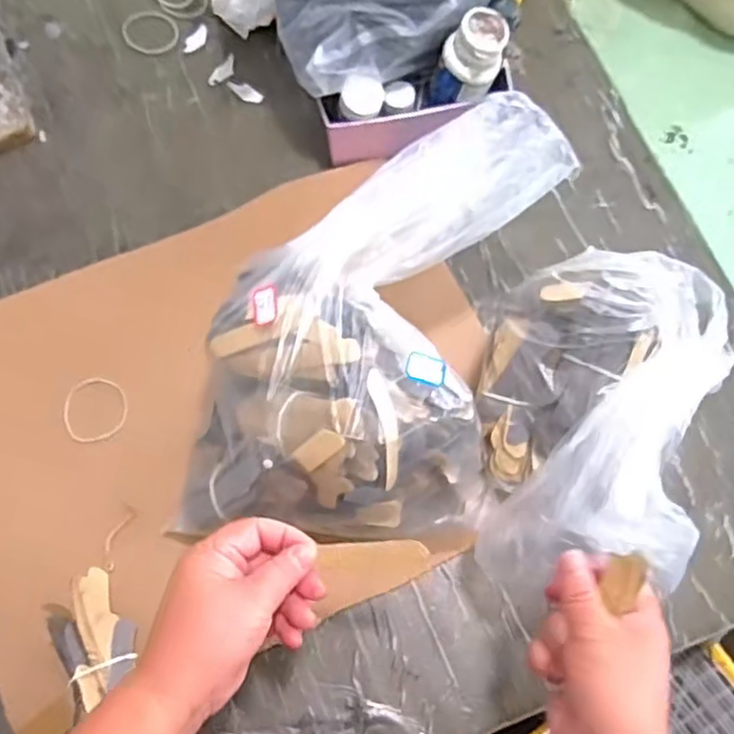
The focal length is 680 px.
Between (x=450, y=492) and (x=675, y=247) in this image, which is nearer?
(x=450, y=492)

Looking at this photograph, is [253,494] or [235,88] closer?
[253,494]

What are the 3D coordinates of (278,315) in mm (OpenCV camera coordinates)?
(-60, -32, 470)

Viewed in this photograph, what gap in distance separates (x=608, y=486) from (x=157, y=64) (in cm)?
58.9

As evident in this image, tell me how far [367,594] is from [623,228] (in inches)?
15.88

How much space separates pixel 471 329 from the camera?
61.5 cm

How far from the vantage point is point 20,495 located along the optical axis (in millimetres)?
553

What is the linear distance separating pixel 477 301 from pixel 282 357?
0.779 feet

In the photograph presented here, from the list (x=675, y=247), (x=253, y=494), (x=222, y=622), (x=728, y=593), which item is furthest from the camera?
(x=675, y=247)

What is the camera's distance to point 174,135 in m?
0.685

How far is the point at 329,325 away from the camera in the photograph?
45.6cm

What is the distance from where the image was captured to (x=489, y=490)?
0.523 m

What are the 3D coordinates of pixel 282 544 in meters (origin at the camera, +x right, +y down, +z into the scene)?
(-0.052, 0.111, 0.409)

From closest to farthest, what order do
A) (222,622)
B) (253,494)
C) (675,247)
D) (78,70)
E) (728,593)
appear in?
(222,622)
(253,494)
(728,593)
(675,247)
(78,70)

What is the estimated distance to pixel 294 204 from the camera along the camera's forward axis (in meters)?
0.644

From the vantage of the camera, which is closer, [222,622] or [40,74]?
[222,622]

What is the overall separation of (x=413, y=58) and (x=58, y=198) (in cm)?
35.0

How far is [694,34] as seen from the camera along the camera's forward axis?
77.6cm

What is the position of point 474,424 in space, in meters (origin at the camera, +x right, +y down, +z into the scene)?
(0.075, 0.043, 0.477)

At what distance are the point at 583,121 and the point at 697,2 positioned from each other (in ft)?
0.710

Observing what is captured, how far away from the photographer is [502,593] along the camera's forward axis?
53.4cm

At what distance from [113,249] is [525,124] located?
38.8cm

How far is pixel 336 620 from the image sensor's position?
529mm
